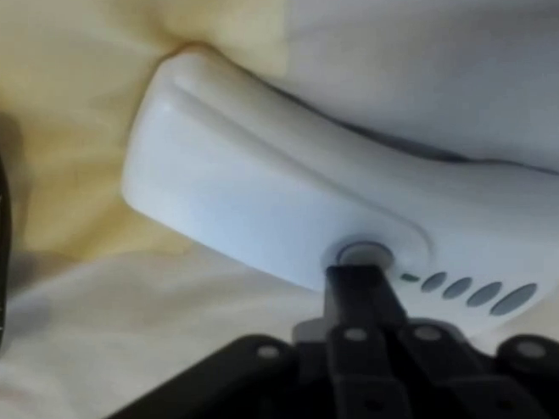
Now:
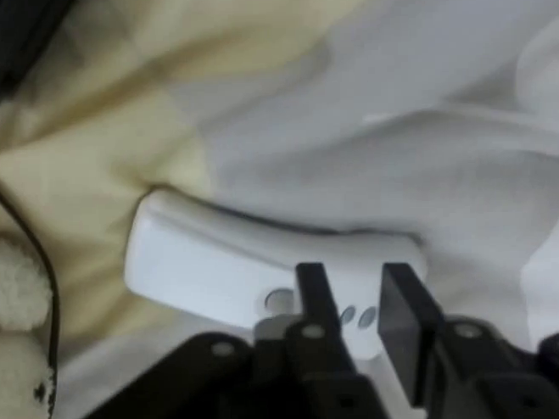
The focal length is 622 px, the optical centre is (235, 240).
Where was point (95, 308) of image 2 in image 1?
[69, 219]
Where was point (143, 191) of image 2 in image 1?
[166, 48]
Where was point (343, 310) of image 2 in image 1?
[452, 284]
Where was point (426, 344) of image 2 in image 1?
on the gripper
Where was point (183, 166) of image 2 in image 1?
[242, 15]
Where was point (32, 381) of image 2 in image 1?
out of view
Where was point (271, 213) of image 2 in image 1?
[373, 117]
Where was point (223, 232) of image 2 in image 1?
[291, 141]
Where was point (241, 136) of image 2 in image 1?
out of view
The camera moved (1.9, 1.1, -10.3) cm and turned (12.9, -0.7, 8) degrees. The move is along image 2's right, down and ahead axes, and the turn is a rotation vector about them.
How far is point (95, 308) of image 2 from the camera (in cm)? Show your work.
In image 1: (69, 219)
Lens distortion: small
Corrected for the turn = (69, 219) rotated by (-12.9, 0.7, -8) degrees = (82, 383)
Shift in y = 383 - 308 = 75 px
Pixels from centre = 383 - 240 = 143 px
Depth = (focal length * move down - pixels from centre * move ahead) / shift = (622 * 1.1 - 143 * (-10.3)) / 75 = (684.2 - (-1472.9)) / 75 = 2157.1 / 75 = 28.8 cm
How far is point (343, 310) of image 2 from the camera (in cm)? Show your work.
In image 1: (452, 284)
Lens distortion: small
Corrected for the turn = (452, 284) rotated by (-12.9, 0.7, -8) degrees = (483, 396)
Shift in x = 483 - 343 = 140 px
Pixels from centre = 483 - 235 = 248 px
Depth = (focal length * move right - pixels from centre * move ahead) / shift = (622 * 1.9 - 248 * (-10.3)) / 140 = (1181.8 - (-2554.4)) / 140 = 3736.2 / 140 = 26.7 cm
